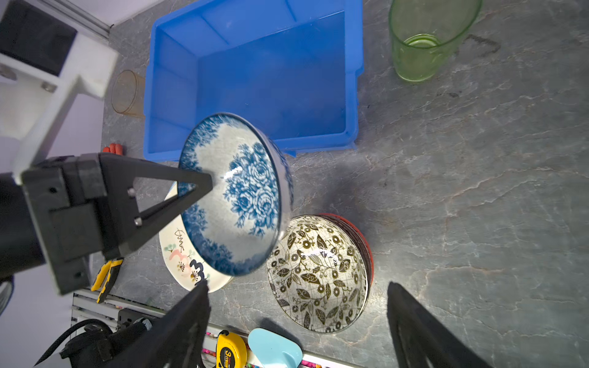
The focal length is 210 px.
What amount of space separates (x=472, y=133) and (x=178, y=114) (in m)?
0.488

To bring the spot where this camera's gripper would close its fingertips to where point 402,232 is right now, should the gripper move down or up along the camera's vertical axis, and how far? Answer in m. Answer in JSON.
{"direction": "down", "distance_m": 0.022}

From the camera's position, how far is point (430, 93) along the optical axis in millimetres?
289

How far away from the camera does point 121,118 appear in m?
0.568

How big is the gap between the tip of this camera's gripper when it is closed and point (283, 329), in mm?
310

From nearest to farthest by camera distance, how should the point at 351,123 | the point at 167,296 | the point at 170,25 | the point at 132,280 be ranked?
1. the point at 351,123
2. the point at 170,25
3. the point at 167,296
4. the point at 132,280

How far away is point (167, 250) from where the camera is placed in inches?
15.88

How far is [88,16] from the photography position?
23.87 inches

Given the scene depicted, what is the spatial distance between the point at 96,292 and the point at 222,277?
1.520 feet

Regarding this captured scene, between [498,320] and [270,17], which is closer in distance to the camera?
[498,320]

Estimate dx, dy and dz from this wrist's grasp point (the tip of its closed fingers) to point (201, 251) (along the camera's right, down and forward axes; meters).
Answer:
(-0.083, 0.009, 0.084)

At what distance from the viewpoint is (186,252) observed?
1.299 feet

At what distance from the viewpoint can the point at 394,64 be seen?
287 millimetres

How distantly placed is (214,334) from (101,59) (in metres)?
0.440

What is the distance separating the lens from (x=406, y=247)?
0.285m

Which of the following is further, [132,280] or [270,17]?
[132,280]

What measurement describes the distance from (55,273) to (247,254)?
4.19 inches

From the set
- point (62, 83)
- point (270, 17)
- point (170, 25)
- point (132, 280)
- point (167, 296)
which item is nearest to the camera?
point (62, 83)

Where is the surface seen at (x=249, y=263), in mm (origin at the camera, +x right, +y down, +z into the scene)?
(-37, 62, 159)

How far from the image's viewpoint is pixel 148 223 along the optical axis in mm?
161

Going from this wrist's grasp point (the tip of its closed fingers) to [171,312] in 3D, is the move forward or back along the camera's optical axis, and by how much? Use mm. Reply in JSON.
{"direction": "back", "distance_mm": 19}

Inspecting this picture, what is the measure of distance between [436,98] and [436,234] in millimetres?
173

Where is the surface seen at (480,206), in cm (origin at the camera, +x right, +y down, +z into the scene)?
(22.8, 3.4, 25.8)

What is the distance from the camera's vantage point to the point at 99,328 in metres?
0.372

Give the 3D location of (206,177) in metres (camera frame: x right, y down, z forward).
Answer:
(-0.086, 0.000, 0.195)

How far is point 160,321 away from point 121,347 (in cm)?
47.6

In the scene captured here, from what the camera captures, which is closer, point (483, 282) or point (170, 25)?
point (483, 282)
